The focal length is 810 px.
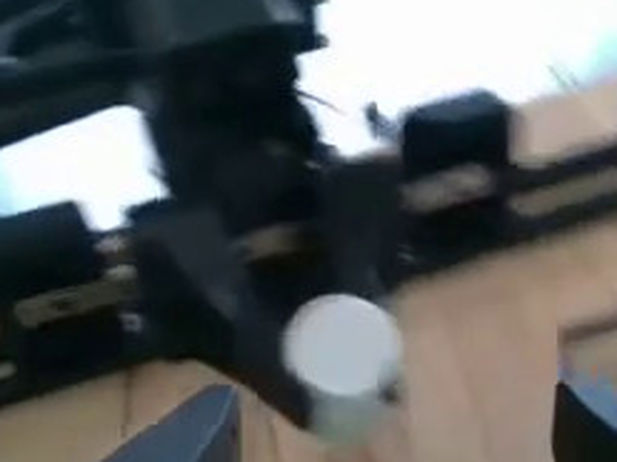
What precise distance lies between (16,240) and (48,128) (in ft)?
1.265

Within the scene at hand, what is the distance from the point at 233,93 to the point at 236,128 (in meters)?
0.013

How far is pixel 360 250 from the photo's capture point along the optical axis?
25.3cm

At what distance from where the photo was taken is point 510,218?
710mm

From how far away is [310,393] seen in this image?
19.1 centimetres

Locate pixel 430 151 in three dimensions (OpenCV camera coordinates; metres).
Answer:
(0.044, -0.028, 0.288)

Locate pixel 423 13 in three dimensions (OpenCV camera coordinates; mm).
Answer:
(357, -668, 2525)

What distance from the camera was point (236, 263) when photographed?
9.90 inches

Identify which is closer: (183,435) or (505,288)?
(183,435)

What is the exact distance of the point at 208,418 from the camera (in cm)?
9.1

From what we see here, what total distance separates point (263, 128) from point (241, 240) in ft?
0.149

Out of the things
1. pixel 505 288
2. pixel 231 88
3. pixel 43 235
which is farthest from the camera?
pixel 505 288

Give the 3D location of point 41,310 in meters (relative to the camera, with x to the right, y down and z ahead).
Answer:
(-0.216, 0.065, 0.660)

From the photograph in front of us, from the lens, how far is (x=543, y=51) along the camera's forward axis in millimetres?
2296

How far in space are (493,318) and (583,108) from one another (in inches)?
10.30

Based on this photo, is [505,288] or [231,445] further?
[505,288]

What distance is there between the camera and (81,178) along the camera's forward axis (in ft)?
3.101

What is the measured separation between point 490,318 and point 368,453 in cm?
15.2

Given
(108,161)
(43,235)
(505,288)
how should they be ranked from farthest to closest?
(108,161)
(505,288)
(43,235)

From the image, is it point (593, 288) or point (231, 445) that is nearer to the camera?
point (231, 445)

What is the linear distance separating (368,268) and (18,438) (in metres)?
0.559

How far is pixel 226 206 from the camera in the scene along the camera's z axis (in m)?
0.263

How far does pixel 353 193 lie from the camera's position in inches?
10.64
